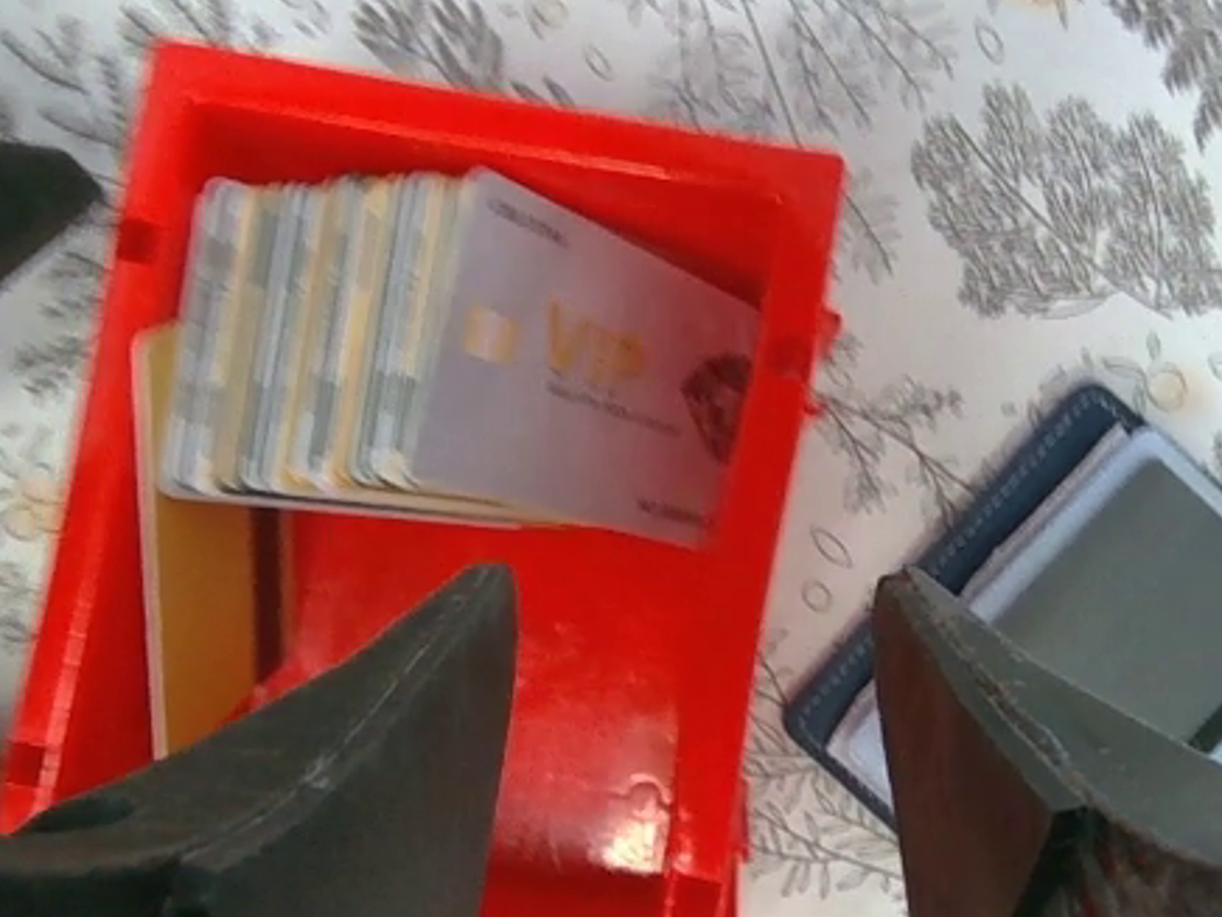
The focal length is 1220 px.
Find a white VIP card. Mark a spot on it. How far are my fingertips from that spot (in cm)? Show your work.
Where the fingertips would meet: at (691, 592), depth ≈ 14.9 cm
White VIP card: at (592, 371), depth ≈ 22.6 cm
Ahead = object depth - fingertip depth = 22.6 - 14.9 = 7.7 cm
Right of the fingertips ≈ -1.9 cm
Down from the fingertips ≈ -3.2 cm
Straight-line distance = √(ahead² + right² + down²) = √(7.7² + (-1.9)² + (-3.2)²) = 8.6 cm
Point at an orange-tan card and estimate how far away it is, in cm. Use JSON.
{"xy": [203, 590], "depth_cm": 22.3}
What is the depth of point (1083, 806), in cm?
7.5
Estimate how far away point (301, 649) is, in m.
0.27
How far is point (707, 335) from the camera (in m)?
0.25
